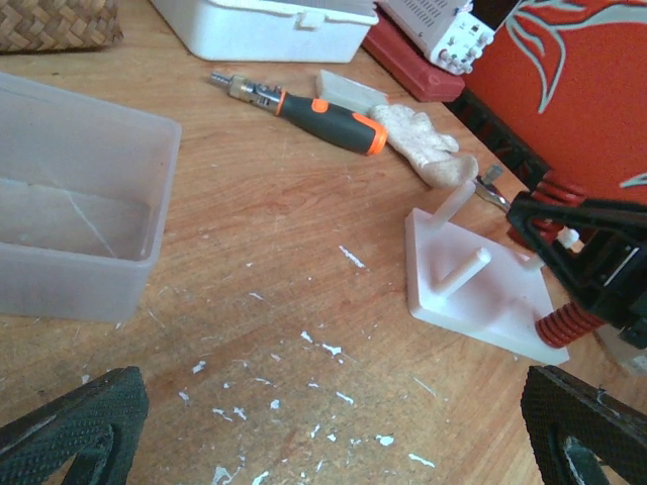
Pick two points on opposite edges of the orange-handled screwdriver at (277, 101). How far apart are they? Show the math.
Actual size ≈ 18.7 cm
Opposite edges: (211, 75), (384, 144)
Apparent size = √((384 − 211)² + (144 − 75)²) = 186 px
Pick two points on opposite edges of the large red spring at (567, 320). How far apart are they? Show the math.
Actual size ≈ 2.8 cm
Opposite edges: (560, 307), (577, 338)
Apparent size = √((577 − 560)² + (338 − 307)²) = 35 px
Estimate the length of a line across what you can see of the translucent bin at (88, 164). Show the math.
Actual size ≈ 12.1 cm
Opposite edges: (73, 319), (91, 98)
Apparent size = √((91 − 73)² + (319 − 98)²) = 222 px
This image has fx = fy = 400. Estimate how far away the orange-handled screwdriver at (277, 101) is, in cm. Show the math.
Depth = focal length × actual size / apparent size = 400 × 18.7 / 186 = 40.2 cm
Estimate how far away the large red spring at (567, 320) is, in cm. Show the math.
Depth = focal length × actual size / apparent size = 400 × 2.8 / 35 = 32.0 cm
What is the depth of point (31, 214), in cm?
23.7
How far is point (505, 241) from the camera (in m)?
0.46
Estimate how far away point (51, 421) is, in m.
0.07
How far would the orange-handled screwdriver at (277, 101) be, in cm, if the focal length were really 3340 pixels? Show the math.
Depth = focal length × actual size / apparent size = 3340 × 18.7 / 186 = 335.8 cm
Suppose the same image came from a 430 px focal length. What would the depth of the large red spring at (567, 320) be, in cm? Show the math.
Depth = focal length × actual size / apparent size = 430 × 2.8 / 35 = 34.4 cm
